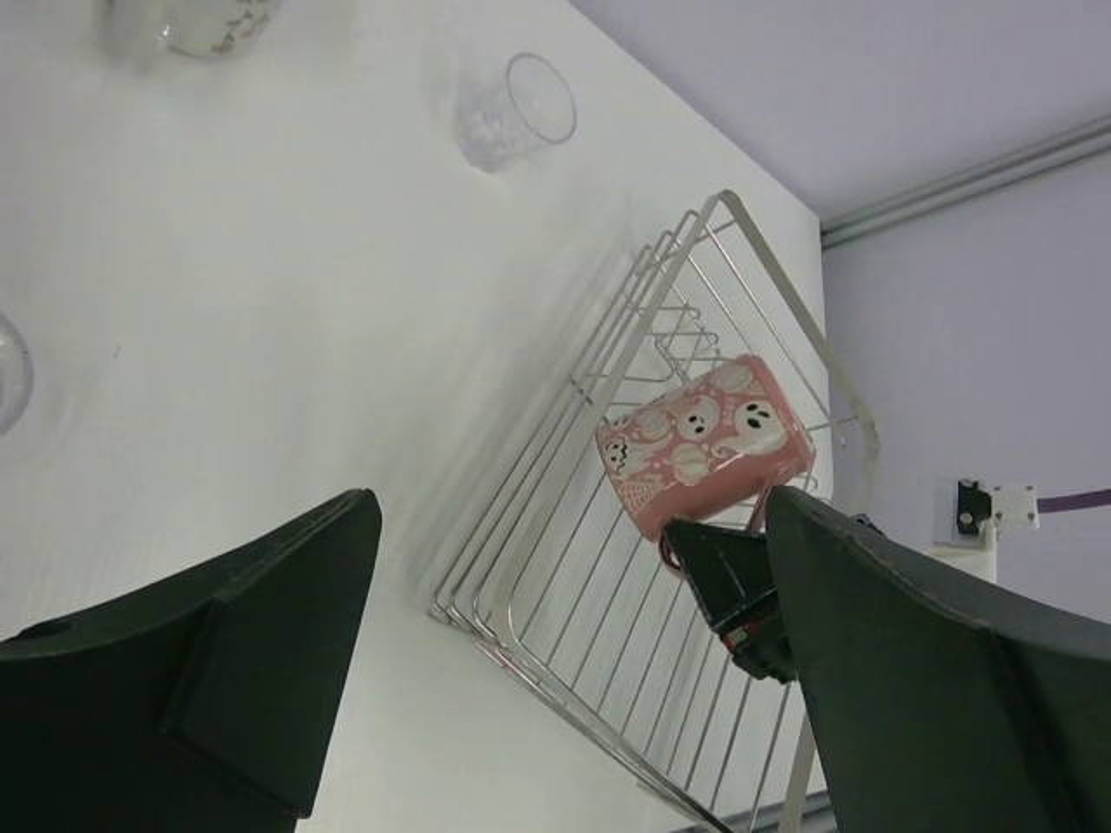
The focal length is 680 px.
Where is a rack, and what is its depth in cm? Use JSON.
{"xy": [558, 589], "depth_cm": 49.2}
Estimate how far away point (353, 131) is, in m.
0.44
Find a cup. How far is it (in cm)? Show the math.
Location: (511, 117)
Edge pixels: (456, 138), (567, 86)
Size in the image = sqrt((567 - 456)^2 + (138 - 86)^2) = 123 px
Physical size ≈ 8.7 cm
Distance = focal length * physical size / size in the image = 680 * 8.7 / 123 = 48.1 cm
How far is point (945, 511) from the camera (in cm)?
34.2
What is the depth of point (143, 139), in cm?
34.9
